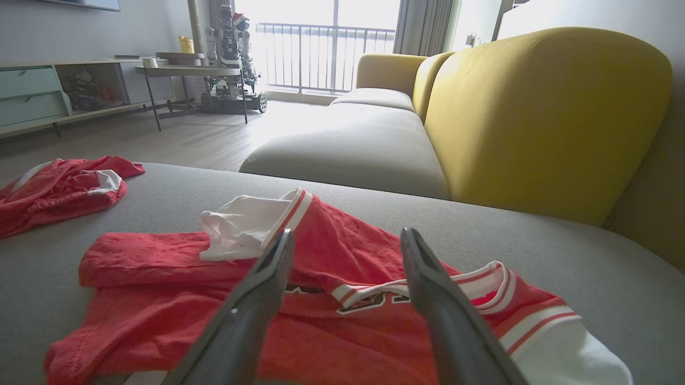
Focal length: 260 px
how far behind pixel (x=636, y=171), depth-wise, is pixel (x=277, y=30)? Answer: 299.1 cm
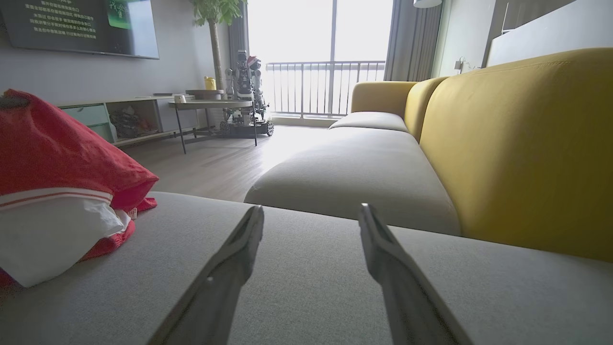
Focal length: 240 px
how far behind pixel (x=454, y=280), depth-wise, is pixel (x=242, y=138)? Answer: 259.8 cm
